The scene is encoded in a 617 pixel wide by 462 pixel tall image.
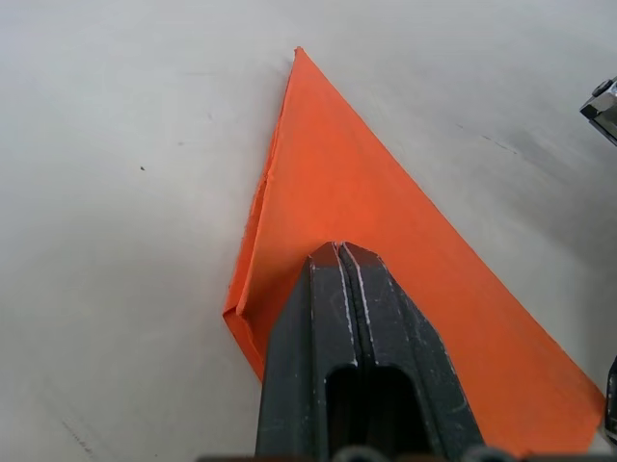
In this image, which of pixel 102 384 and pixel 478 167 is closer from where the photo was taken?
pixel 102 384

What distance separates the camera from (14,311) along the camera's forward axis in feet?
0.27

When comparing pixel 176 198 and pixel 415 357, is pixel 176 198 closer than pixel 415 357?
No

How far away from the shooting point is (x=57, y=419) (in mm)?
75

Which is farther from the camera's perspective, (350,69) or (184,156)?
(350,69)

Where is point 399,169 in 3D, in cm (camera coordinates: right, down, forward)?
(3.0, -2.0, 12.5)

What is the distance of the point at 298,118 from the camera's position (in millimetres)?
117

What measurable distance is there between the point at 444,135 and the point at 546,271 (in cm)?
6.5

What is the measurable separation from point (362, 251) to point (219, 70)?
91mm

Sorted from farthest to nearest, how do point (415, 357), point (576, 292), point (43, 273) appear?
point (576, 292) > point (43, 273) > point (415, 357)

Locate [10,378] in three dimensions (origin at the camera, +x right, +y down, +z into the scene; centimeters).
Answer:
(-6.1, 3.0, 7.6)

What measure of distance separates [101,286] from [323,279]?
0.180 ft

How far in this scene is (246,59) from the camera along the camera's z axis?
0.462 feet

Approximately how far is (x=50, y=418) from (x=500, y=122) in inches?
7.30

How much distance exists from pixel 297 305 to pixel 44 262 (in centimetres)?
6.4

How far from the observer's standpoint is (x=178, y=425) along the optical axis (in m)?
0.08

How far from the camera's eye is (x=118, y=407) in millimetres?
77

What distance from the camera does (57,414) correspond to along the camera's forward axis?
0.246ft

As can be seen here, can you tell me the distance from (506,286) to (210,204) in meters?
0.10

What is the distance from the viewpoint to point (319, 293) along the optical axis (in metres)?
0.07

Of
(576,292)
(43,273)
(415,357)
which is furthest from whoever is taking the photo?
(576,292)

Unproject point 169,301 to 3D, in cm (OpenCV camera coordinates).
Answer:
(-3.3, 1.7, 9.0)

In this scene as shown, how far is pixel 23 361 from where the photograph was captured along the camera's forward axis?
0.08 meters
